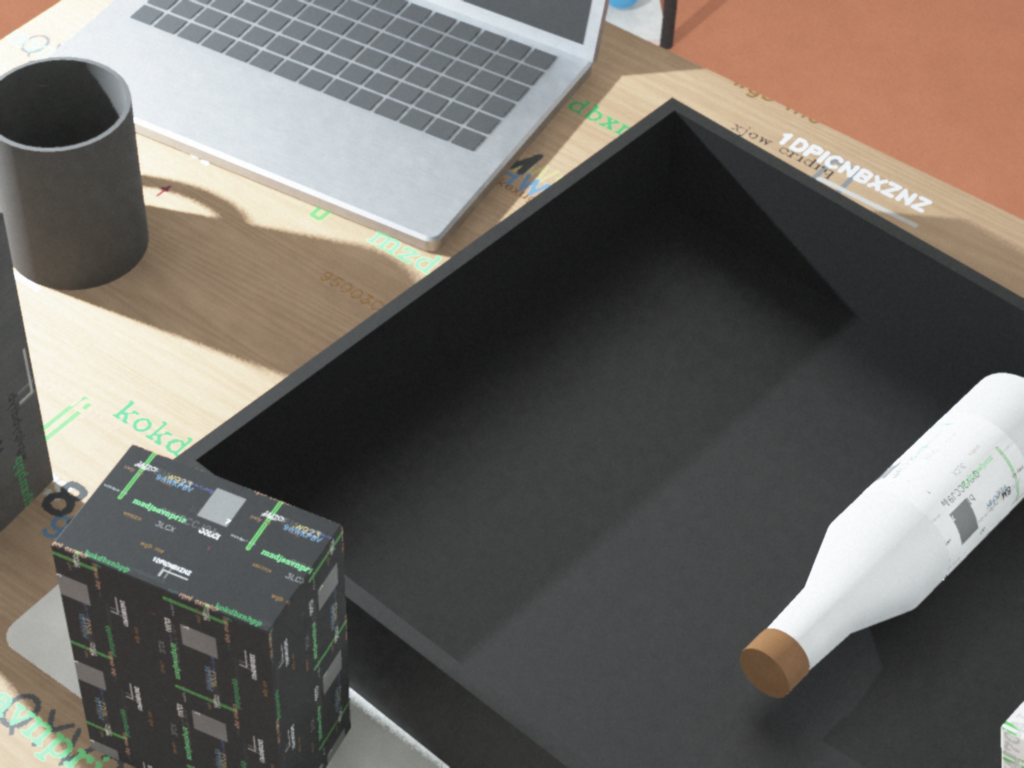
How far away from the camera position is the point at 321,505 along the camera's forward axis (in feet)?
3.748

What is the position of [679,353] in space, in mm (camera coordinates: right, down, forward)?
(97, -18, 1229)

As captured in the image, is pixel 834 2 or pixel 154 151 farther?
pixel 834 2

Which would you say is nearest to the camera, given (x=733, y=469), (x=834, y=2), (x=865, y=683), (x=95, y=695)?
(x=95, y=695)

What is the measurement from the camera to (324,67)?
1.384 metres

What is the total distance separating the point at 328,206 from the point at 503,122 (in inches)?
5.18

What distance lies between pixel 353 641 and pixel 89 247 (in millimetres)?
332

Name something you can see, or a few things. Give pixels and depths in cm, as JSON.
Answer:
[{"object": "mug", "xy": [74, 188], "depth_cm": 119.8}, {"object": "bottle", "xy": [902, 533], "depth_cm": 106.6}]

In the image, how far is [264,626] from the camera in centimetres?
89.4

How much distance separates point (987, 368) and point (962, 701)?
0.220 m

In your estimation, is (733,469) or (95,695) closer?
(95,695)

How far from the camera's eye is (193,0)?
143.0cm

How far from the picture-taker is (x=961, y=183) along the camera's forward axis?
262.4 centimetres

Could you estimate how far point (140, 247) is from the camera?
4.160 feet

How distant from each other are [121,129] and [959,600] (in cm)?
52.9

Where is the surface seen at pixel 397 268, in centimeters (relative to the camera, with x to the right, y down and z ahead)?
(-6.9, -6.9, 127.6)

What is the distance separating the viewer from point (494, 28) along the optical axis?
4.658 ft

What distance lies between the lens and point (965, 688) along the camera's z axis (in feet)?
3.523
